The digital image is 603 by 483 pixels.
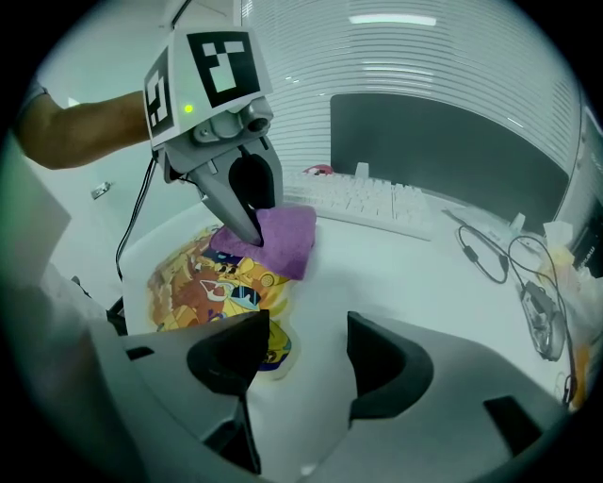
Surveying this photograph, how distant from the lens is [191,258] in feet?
0.59

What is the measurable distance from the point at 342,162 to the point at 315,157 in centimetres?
11.5

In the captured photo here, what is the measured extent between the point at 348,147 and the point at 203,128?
0.41m

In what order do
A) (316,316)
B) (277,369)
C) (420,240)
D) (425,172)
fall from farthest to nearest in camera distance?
(425,172) → (420,240) → (316,316) → (277,369)

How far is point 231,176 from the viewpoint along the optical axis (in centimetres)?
11.6

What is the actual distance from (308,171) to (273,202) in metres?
0.29

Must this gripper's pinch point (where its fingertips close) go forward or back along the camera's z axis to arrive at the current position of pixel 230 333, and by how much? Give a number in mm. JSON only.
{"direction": "back", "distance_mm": 51}

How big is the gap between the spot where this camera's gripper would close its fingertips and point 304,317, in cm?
1.5

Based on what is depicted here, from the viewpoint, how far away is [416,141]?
0.858ft

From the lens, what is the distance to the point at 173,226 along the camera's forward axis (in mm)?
274

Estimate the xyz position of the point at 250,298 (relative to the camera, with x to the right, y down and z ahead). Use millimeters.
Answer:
(-52, 55, 128)

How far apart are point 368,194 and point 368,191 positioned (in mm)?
15

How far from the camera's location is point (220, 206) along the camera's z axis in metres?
0.11

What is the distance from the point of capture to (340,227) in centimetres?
21.5

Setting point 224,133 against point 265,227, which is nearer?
point 224,133

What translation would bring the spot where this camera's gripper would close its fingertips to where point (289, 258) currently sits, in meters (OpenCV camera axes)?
(-0.005, -0.039, 0.016)

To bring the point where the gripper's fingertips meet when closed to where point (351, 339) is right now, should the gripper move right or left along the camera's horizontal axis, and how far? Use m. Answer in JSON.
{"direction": "right", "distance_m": 0.039}

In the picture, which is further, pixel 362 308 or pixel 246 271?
pixel 246 271

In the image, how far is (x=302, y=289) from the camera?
135 millimetres

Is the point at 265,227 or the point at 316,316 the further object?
the point at 265,227

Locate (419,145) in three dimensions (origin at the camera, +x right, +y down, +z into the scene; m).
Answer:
(0.299, -0.249, 0.264)

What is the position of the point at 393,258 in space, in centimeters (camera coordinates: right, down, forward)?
(10.9, 2.1, 15.7)

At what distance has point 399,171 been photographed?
0.33 metres

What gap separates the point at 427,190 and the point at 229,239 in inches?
19.52

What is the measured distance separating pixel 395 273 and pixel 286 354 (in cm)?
13.4

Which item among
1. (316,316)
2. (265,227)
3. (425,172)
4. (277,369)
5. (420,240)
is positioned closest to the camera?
(277,369)

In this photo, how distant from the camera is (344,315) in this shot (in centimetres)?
11.1
